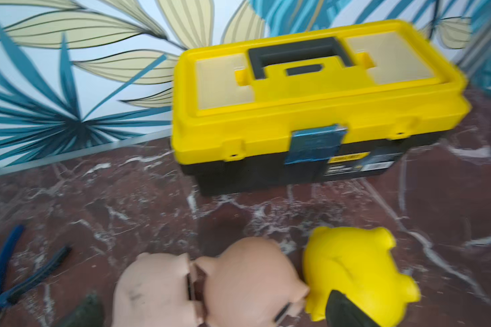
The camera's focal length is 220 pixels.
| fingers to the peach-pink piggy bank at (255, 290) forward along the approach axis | 98 mm. |
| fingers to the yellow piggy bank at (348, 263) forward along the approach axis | 118 mm. |
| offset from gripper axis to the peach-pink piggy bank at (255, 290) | Right 45 mm, down 123 mm. |
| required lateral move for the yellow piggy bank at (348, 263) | Right. |
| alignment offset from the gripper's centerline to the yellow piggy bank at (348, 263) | Right 151 mm, down 109 mm. |
